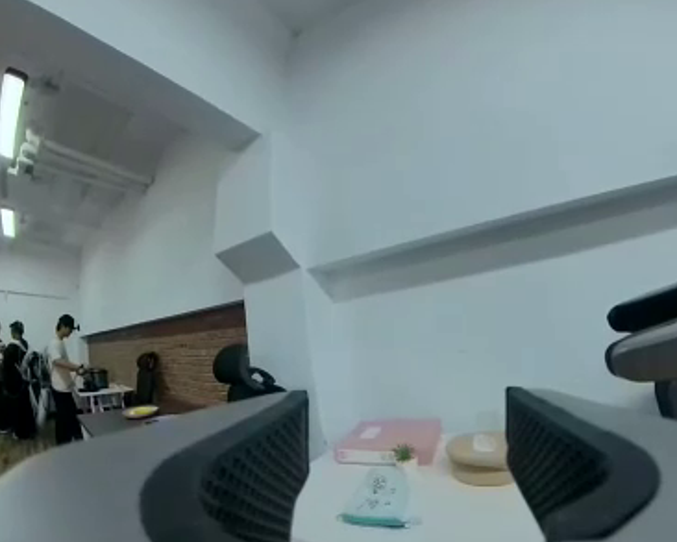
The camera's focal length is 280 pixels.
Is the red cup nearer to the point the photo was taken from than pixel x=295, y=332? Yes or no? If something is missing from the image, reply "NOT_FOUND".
NOT_FOUND

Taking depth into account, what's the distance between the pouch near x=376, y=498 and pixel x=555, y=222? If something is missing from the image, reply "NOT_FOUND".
41.5 inches

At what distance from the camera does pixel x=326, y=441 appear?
Approximately 42.9 inches.

